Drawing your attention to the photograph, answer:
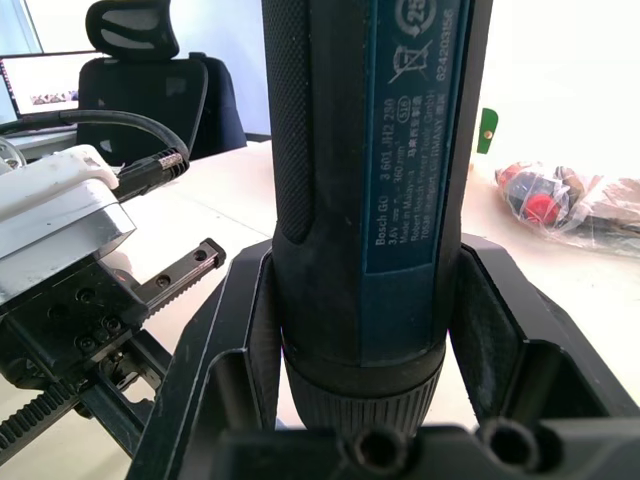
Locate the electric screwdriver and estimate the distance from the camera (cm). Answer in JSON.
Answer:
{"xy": [370, 180], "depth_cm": 6.1}

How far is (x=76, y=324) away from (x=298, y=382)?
0.268ft

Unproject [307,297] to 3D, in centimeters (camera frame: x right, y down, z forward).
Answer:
(-0.2, 1.1, 7.4)

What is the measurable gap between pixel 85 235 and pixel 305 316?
0.206ft

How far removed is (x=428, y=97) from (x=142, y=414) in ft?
0.41

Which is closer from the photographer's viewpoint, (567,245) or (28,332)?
(28,332)

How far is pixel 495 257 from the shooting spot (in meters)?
0.08

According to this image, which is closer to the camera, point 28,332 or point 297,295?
point 297,295

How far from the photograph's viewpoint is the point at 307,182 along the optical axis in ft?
0.21

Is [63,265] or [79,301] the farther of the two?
[79,301]

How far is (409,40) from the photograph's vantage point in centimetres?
5.6

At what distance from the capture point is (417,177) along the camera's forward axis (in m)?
0.06

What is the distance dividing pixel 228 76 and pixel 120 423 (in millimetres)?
1021

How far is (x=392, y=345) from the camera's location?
75 millimetres

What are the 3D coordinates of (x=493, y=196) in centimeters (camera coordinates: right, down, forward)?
(23.4, -5.6, 52.7)

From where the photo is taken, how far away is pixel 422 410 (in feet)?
0.29

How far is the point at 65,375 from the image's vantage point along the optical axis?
0.400 ft

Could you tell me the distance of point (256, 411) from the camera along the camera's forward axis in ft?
0.21
